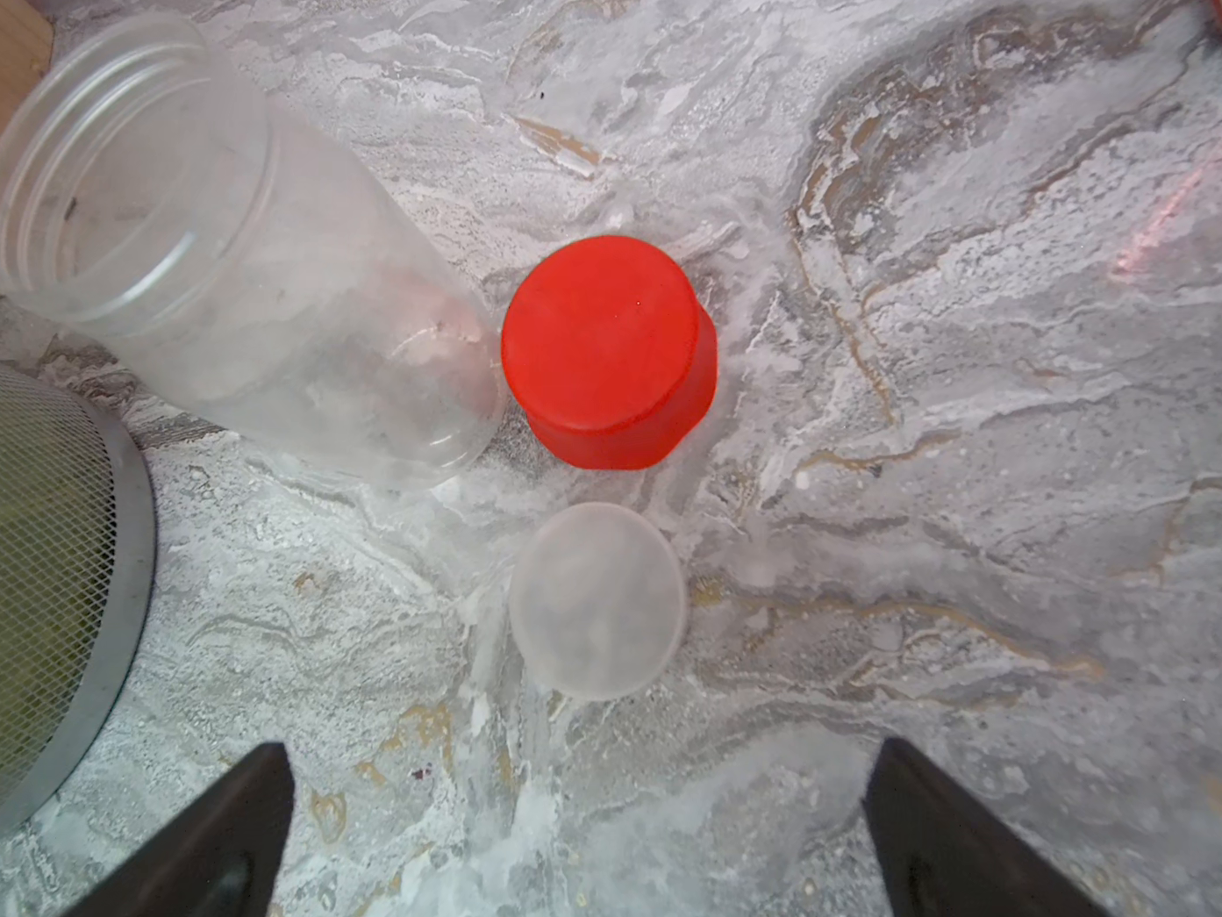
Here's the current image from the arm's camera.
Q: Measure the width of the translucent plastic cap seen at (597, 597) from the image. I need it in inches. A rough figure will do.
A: 2 inches.
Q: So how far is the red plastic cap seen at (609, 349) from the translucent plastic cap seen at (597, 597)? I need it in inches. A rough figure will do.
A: 3 inches.
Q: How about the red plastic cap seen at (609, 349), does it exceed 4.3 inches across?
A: No.
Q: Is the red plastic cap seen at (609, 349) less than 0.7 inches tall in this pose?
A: No.
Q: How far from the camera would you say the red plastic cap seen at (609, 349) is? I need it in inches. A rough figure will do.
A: 7 inches.
